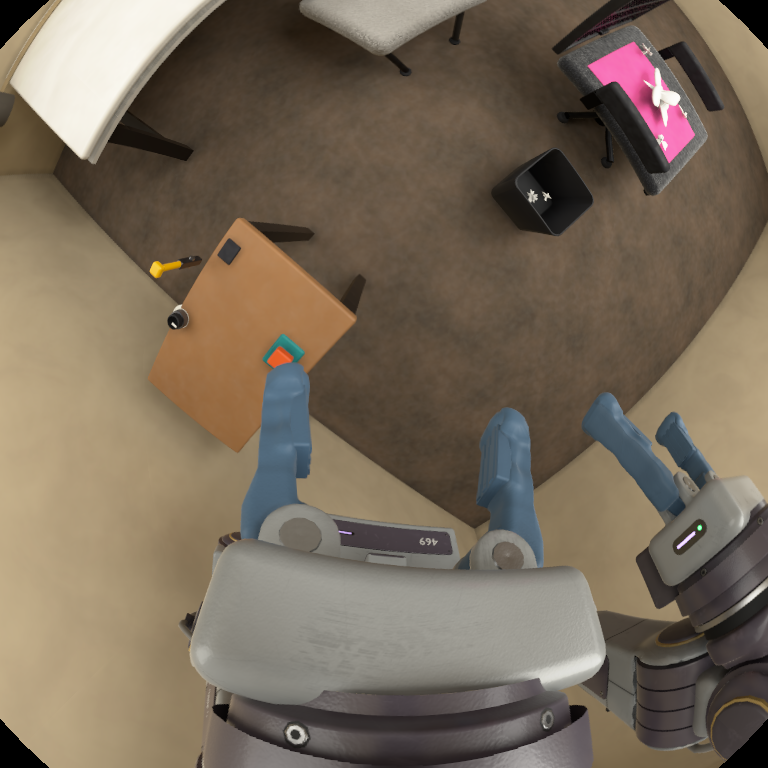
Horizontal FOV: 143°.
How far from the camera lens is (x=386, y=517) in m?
1.612

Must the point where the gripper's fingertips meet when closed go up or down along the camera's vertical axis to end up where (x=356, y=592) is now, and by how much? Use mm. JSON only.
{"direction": "down", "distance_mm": 22}

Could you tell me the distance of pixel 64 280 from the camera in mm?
802

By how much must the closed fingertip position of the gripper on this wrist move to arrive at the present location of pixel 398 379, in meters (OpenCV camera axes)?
(0.072, -0.034, 1.547)

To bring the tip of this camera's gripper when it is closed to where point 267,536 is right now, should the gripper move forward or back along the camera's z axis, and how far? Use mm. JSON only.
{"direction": "back", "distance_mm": 66}

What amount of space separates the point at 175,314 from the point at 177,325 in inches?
1.46

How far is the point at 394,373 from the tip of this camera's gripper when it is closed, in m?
1.533

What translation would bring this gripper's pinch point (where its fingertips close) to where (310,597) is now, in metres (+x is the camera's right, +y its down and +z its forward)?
(-0.017, 0.022, -0.086)

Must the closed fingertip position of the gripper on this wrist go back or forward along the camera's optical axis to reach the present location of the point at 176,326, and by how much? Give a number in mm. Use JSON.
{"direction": "forward", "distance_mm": 547}

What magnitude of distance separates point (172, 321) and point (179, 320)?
4.0 centimetres

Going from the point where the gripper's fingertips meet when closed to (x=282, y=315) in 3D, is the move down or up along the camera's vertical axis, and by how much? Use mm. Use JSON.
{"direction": "up", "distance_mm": 178}

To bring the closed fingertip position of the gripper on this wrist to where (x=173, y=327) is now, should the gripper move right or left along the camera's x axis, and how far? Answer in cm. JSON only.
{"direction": "left", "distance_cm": 57.4}

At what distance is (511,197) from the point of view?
3.440 feet

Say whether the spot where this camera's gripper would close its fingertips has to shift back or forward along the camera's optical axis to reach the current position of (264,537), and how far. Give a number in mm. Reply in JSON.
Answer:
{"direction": "back", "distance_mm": 66}

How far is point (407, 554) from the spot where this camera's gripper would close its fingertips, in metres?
0.446

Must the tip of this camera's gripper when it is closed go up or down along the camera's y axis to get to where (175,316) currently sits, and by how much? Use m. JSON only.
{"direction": "up", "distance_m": 0.186}

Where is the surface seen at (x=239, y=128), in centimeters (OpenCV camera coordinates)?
(-71.7, -126.8, 102.9)

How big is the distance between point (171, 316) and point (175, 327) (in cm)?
4.0

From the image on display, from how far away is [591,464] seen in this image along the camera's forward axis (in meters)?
1.839

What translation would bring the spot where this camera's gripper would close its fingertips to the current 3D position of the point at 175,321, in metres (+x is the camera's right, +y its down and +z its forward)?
(-0.572, -0.179, 0.565)
